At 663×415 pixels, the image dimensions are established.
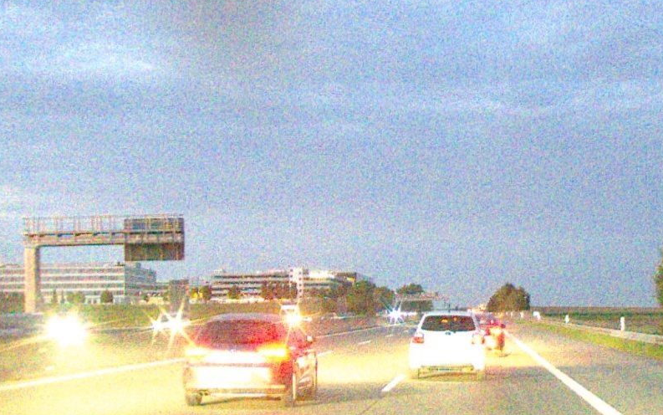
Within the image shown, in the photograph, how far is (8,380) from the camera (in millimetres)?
28547

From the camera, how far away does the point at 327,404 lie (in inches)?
892

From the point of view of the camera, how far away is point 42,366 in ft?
102

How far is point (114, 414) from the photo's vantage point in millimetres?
20546

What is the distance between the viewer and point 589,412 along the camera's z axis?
20671mm

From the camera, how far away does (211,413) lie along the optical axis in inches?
807

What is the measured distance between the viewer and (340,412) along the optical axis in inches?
806
